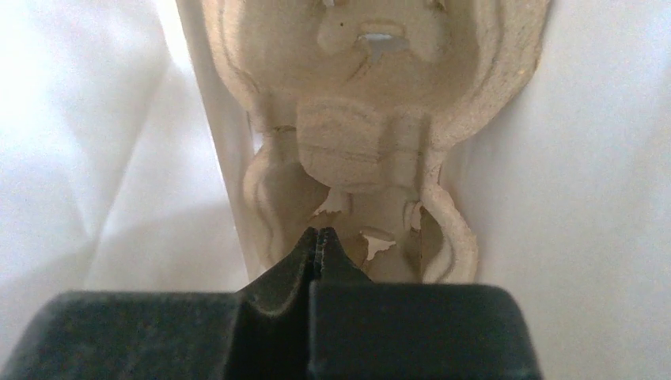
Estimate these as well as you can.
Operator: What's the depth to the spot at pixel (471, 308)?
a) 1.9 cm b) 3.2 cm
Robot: b
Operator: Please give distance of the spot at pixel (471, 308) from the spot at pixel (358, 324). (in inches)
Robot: 0.4 in
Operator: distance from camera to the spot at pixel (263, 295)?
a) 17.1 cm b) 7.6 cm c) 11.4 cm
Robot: b
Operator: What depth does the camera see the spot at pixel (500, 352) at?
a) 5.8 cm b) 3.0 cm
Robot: b
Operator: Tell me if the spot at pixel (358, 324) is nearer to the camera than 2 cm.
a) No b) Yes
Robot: a
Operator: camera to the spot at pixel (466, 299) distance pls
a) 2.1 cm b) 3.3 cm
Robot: b
